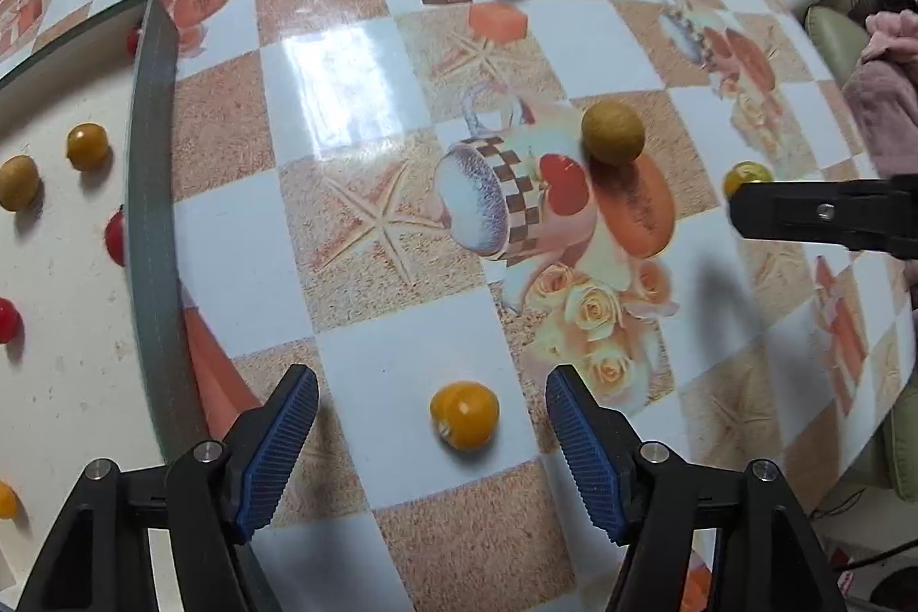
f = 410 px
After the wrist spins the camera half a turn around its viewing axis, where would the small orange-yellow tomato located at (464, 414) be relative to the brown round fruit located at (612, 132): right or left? right
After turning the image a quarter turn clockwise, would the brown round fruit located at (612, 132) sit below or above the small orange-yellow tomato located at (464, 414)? below
